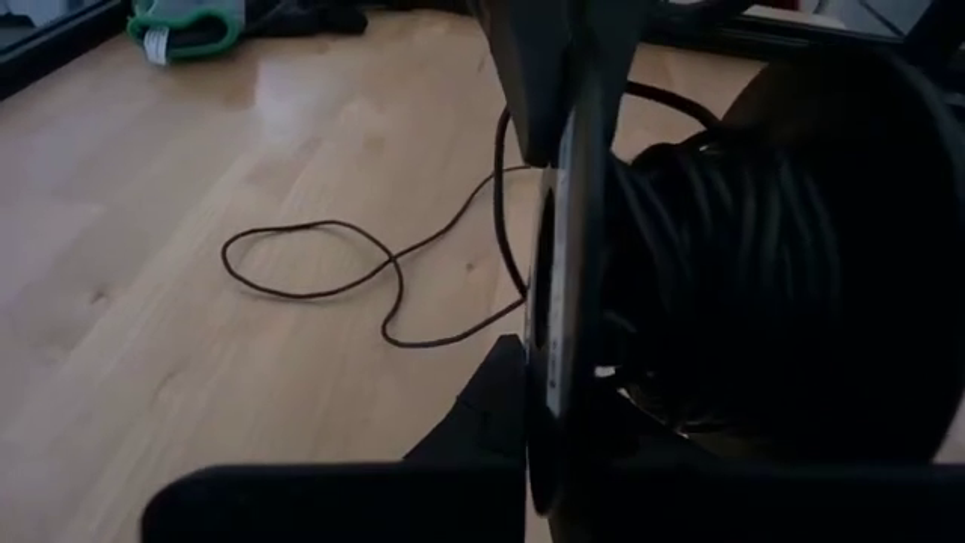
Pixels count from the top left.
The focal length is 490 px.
For the gripper to line up with the round black two-disc spool at 842,106, what vertical move in the end effector's frame is needed?
up: 5.4 cm
How far is the round black two-disc spool at 842,106 laterally from where the fingertips are?
right: 5.5 cm
How much distance separates the camera from the round black two-disc spool at 842,106?
~8.9 cm
